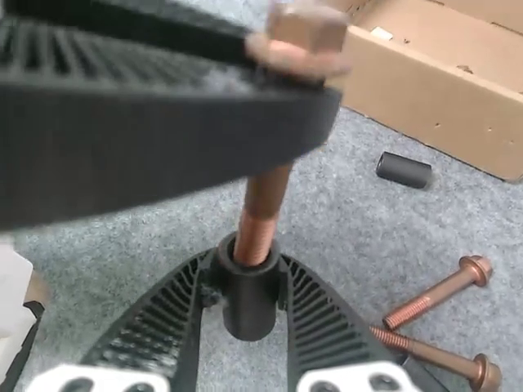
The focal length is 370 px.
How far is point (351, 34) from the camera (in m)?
0.25
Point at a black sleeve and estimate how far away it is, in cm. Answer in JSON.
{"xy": [247, 306], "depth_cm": 11.7}
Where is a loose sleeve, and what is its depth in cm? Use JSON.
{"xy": [402, 171], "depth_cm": 25.7}
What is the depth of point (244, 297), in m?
0.11
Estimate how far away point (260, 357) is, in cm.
21.1
